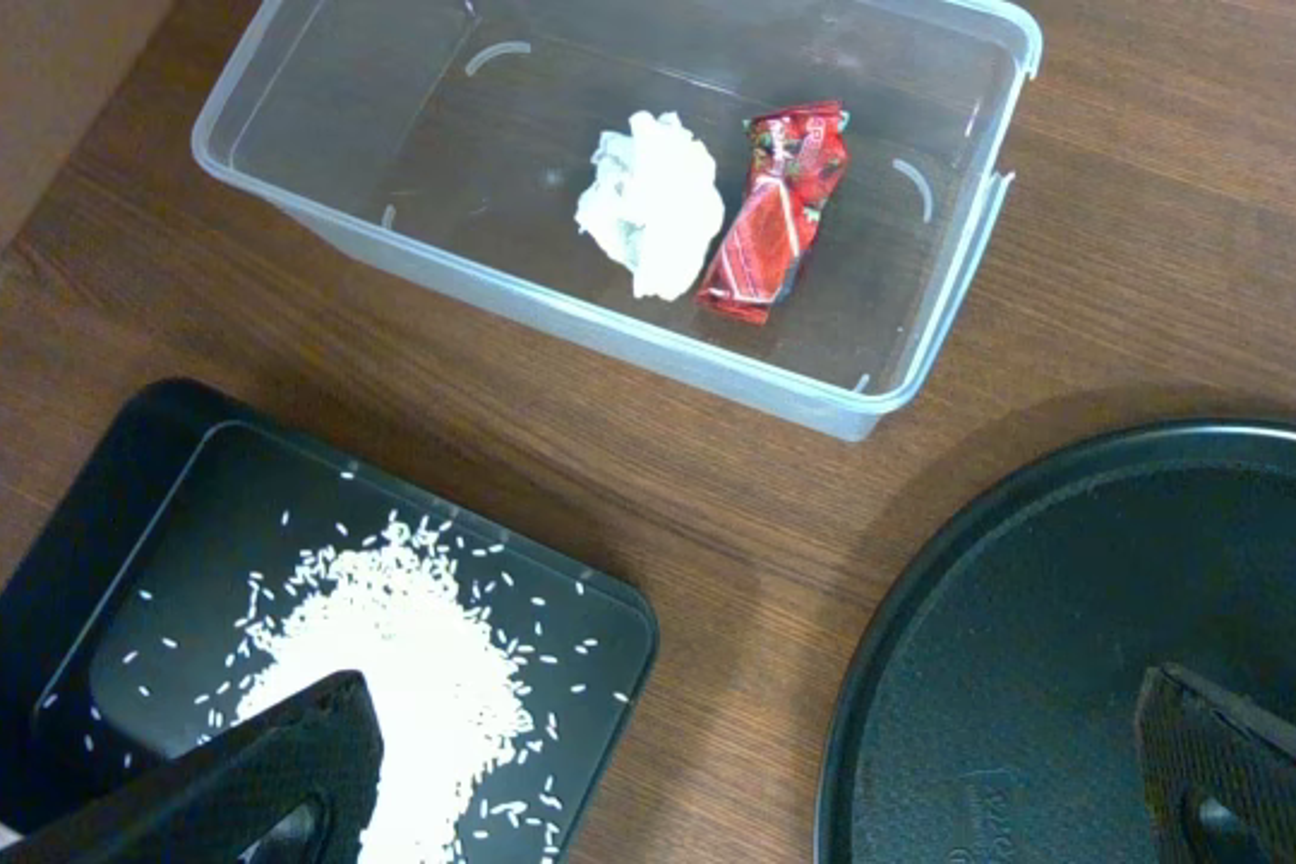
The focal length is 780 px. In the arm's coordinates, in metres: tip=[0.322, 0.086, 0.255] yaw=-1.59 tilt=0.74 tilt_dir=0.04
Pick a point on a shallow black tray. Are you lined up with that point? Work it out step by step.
Shallow black tray: pixel (1258, 553)
Spot straight below the gripper: (785, 674)
Gap right in the image ≈ 0.214 m
Gap up in the image ≈ 0.054 m
Image right, in the arm's axes = (cos(yaw), sin(yaw)) = (cos(-1.59), sin(-1.59)) = (-0.019, -1.000)
Image up, in the arm's axes = (-sin(yaw), cos(yaw)) = (1.000, -0.019)
Move = gap right · image right + gap up · image up = 0.214 · (-0.019, -1.000) + 0.054 · (1.000, -0.019) = (0.050, -0.215) m
Target = tip + move = (0.322, 0.086) + (0.050, -0.215) = (0.372, -0.129) m
Distance to move = √(0.050² + (-0.215)²) = 0.221 m
Lined up (within 0.02 m)? 0.221 ≥ 0.02, so no
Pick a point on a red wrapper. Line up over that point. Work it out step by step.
Red wrapper: pixel (795, 135)
Spot straight below the gripper: (785, 674)
Gap right in the image ≈ 0.005 m
Gap up in the image ≈ 0.258 m
Image right, in the arm's axes = (cos(yaw), sin(yaw)) = (cos(-1.59), sin(-1.59)) = (-0.019, -1.000)
Image up, in the arm's axes = (-sin(yaw), cos(yaw)) = (1.000, -0.019)
Move = gap right · image right + gap up · image up = 0.005 · (-0.019, -1.000) + 0.258 · (1.000, -0.019) = (0.258, -0.010) m
Target = tip + move = (0.322, 0.086) + (0.258, -0.010) = (0.580, 0.076) m
Distance to move = √(0.258² + (-0.010)²) = 0.258 m
Lined up to begin with (within 0.02 m)? 0.258 ≥ 0.02, so no
